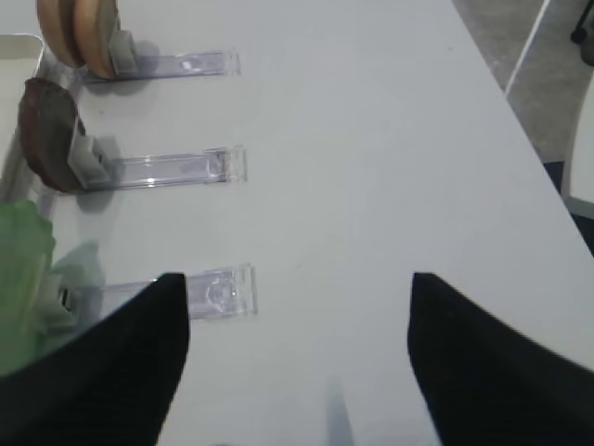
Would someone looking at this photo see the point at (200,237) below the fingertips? No.
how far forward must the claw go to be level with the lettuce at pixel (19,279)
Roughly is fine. 144 millimeters.
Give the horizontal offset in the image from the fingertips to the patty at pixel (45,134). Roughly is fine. 183 millimeters to the left.
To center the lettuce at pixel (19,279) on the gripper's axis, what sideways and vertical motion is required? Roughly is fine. 172 millimeters to the left, 77 millimeters down.
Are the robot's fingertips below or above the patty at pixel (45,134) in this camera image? Below.
